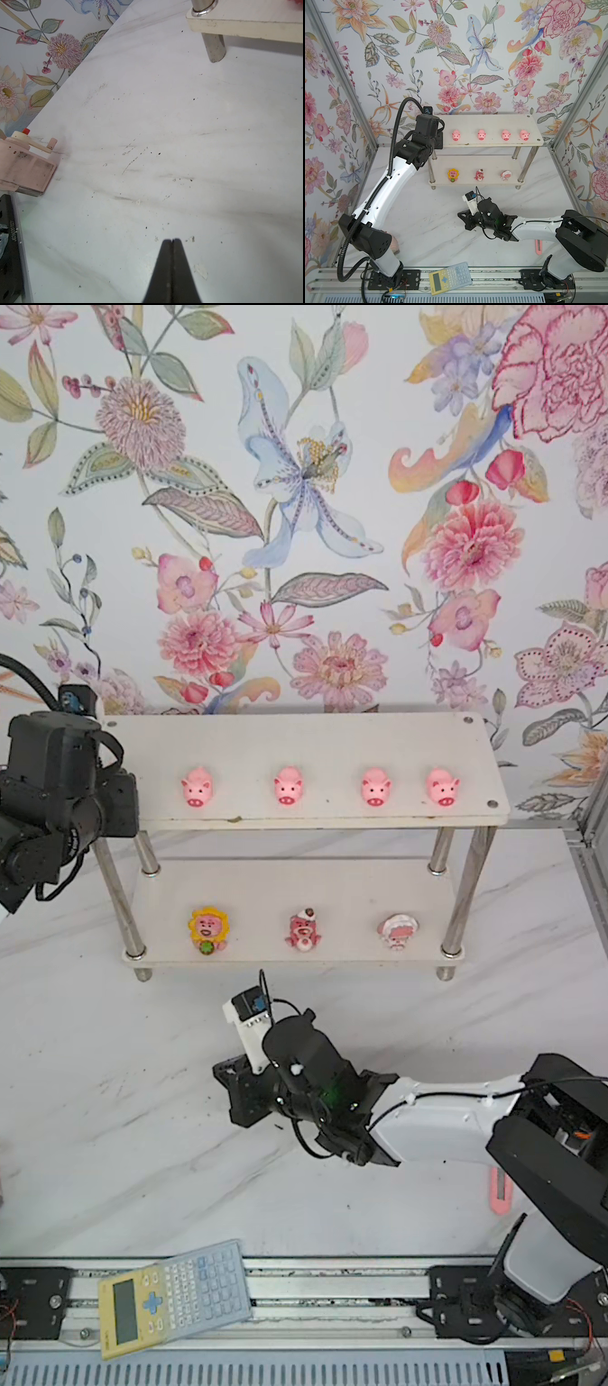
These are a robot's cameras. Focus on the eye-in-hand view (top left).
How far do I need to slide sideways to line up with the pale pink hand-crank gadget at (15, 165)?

Left: 9 inches

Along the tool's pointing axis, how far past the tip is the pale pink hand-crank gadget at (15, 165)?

~7 inches

